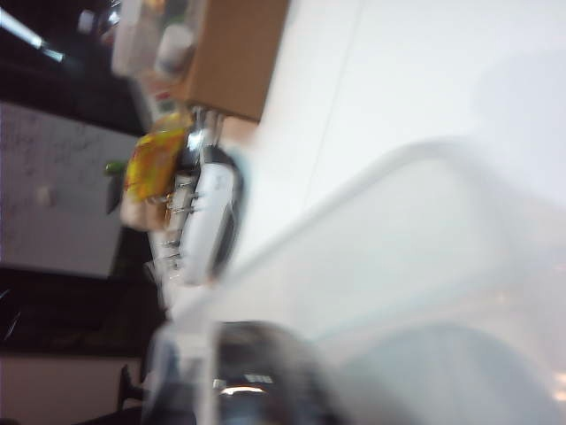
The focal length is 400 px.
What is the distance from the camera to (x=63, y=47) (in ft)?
9.080

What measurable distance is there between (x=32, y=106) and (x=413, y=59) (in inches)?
124.94

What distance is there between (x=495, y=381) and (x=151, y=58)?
49.2cm

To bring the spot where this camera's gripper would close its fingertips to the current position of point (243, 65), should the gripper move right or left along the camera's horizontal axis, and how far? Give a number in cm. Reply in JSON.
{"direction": "left", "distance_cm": 4.4}

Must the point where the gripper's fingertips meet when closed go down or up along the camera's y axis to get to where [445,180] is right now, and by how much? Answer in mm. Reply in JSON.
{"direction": "up", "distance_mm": 54}

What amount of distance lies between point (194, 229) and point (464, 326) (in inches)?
14.22

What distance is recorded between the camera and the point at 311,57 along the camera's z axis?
403 mm

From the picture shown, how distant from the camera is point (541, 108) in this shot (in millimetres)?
179

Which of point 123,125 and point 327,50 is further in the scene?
point 123,125

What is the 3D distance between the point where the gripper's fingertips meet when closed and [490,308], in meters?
0.135

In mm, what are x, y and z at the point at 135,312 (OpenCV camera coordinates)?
(-1347, 900, 3573)

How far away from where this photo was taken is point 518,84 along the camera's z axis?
0.626 feet

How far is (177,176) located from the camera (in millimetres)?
704

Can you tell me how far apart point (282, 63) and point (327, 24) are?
101mm

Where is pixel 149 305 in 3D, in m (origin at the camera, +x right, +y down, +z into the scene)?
(-1.234, 0.845, 3.604)

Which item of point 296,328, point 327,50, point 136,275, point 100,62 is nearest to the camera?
point 296,328

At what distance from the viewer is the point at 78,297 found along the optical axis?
11.014 ft

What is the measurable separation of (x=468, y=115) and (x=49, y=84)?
321.4 cm

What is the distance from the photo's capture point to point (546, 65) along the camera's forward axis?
0.590 ft

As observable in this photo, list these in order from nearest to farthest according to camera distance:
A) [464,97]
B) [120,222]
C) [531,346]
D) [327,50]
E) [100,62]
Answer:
[531,346], [464,97], [327,50], [100,62], [120,222]

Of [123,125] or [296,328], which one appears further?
[123,125]

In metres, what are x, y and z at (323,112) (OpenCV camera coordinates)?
(0.032, -0.089, 0.362)

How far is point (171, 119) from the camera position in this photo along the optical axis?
2.154 feet

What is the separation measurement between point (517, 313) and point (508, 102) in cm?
9.9

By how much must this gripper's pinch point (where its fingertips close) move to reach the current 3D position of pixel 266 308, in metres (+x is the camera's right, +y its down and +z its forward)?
(-0.012, 0.059, 0.300)

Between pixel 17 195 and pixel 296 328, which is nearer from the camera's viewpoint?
pixel 296 328

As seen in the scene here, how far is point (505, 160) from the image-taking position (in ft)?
0.626
